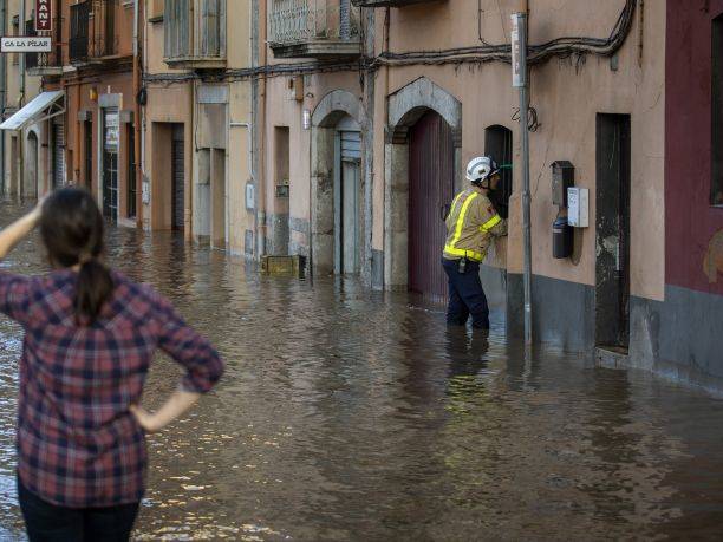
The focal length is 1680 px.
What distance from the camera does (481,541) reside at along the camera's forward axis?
24.4 ft

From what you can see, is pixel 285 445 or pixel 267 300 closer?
pixel 285 445

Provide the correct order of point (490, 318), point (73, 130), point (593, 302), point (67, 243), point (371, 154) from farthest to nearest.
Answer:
1. point (73, 130)
2. point (371, 154)
3. point (490, 318)
4. point (593, 302)
5. point (67, 243)

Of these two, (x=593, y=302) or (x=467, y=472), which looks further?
(x=593, y=302)

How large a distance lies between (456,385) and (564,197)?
2517 millimetres

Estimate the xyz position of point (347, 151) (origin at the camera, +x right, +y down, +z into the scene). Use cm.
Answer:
(-18, -156, 2194)

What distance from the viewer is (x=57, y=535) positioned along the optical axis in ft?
15.8

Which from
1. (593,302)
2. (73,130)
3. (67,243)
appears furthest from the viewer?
(73,130)

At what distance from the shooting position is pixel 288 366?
13285 millimetres

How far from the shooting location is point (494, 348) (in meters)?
14.3

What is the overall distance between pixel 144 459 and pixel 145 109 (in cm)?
2697

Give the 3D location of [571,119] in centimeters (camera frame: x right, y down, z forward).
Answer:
(177, -128, 1416)

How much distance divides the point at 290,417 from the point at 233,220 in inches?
625

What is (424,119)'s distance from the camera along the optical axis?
744 inches

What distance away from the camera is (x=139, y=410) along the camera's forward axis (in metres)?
4.81

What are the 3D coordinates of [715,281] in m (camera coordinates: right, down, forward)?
(2.45, 0.07, 11.64)

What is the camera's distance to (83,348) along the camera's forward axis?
15.3 ft

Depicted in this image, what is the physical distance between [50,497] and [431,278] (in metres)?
14.1

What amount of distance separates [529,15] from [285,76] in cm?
880

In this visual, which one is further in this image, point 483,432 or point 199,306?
point 199,306

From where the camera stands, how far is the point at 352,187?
21.8m

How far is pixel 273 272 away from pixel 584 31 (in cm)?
913

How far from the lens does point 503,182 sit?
54.3 feet
